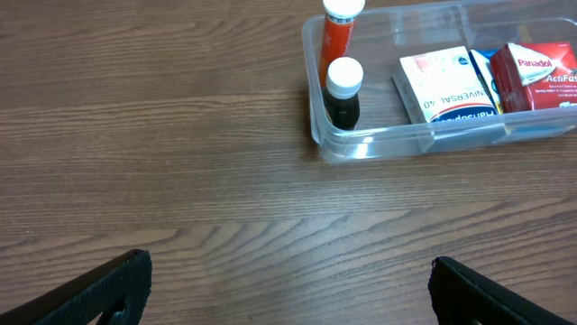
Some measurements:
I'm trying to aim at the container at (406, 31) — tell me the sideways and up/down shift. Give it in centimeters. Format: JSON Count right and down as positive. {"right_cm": 12.4, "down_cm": -6.2}
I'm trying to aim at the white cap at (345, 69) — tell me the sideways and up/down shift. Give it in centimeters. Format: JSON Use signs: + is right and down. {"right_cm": 4.7, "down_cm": -3.6}
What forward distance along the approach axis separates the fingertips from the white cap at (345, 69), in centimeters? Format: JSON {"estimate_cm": 18.1}
